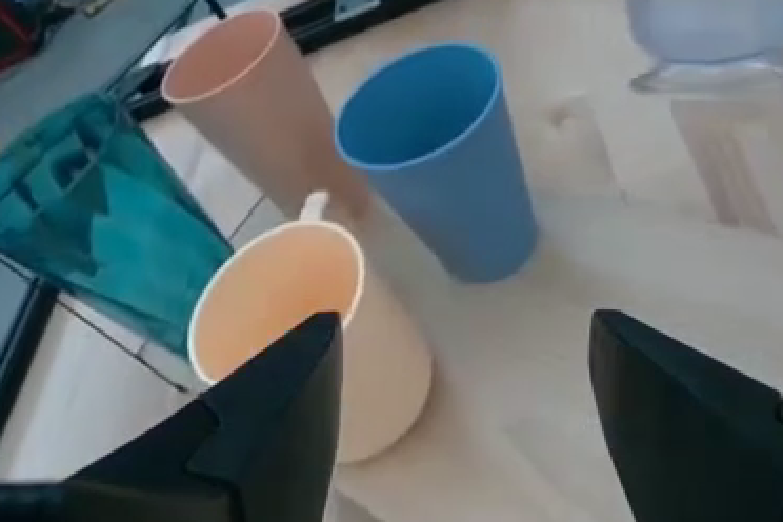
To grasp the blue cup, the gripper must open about 2.7 inches.
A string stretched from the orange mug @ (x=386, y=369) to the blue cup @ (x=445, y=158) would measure 3.6 inches.
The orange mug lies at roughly 11.2 inches from the camera.
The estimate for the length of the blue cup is 4.6 inches.
